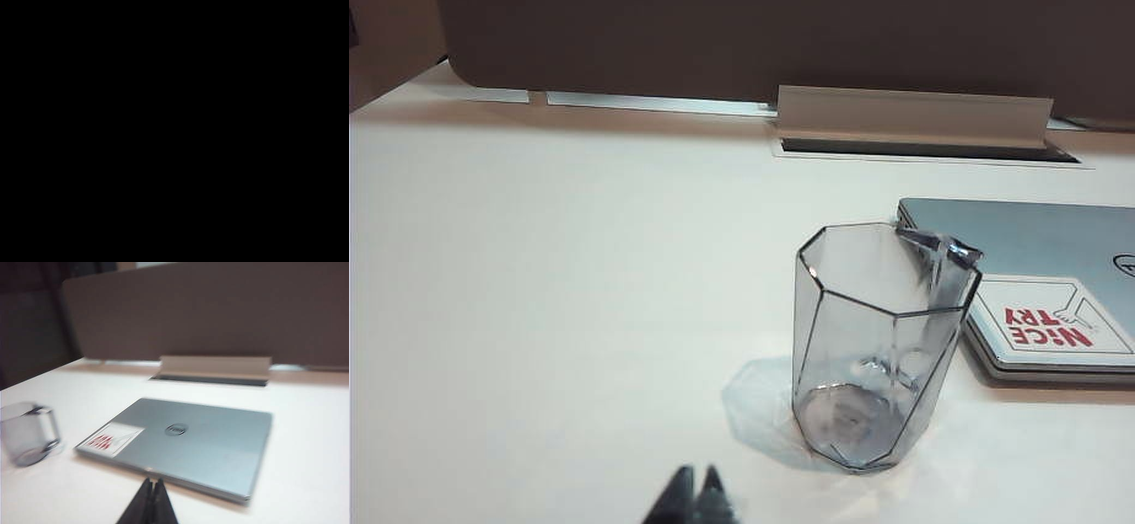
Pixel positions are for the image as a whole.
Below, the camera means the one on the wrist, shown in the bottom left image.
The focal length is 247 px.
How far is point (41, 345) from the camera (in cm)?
258.2
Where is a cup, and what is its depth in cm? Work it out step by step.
Pixel: (27, 432)
Edges: (21, 402), (37, 462)
Span in pixels = sqrt((37 - 21)**2 + (462 - 402)**2) = 62 px
True span ~ 11.9 cm
Distance = focal length * true span / span in pixels = 247 * 11.9 / 62 = 47.4 cm
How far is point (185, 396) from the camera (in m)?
0.670
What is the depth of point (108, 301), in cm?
89.7
